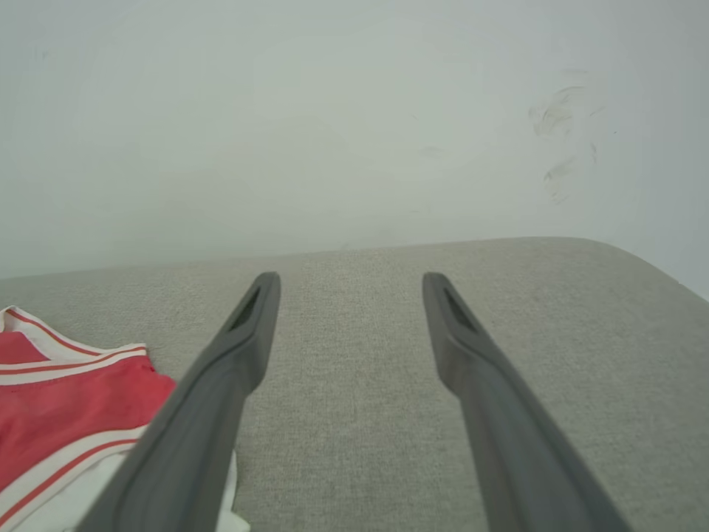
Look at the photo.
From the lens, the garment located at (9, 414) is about 18 centimetres away.
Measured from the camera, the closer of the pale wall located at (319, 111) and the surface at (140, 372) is the surface at (140, 372).
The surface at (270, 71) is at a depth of 50 centimetres.
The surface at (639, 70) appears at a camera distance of 52 centimetres.
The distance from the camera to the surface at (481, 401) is 7 centimetres.
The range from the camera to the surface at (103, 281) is 40 centimetres.
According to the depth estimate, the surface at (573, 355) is 26 centimetres from the camera.
